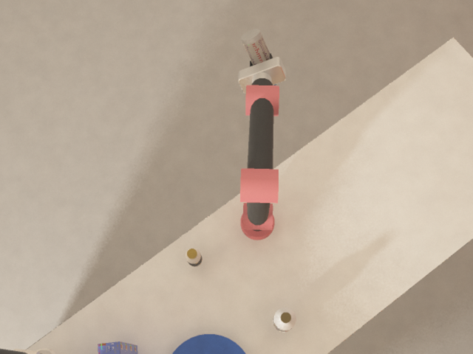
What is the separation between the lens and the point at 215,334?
2032 mm

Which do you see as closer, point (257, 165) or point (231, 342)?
point (257, 165)

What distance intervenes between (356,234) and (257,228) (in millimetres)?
331

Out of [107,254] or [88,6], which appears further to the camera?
[88,6]

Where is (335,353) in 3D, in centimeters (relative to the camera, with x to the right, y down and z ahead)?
(39.3, 69.9, 269.7)

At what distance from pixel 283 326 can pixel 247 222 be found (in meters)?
0.316

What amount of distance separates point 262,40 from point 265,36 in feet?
3.737

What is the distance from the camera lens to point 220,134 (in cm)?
295.8

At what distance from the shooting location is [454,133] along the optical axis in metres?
2.210

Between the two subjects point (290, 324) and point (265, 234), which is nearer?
point (290, 324)

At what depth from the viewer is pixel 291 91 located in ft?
9.865

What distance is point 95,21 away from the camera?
122.86 inches

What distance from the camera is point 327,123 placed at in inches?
116.61

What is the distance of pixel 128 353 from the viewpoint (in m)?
1.878

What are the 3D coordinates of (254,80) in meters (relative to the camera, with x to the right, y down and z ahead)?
(0.050, -0.264, 1.871)

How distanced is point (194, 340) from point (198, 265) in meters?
0.225

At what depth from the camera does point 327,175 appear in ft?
7.155
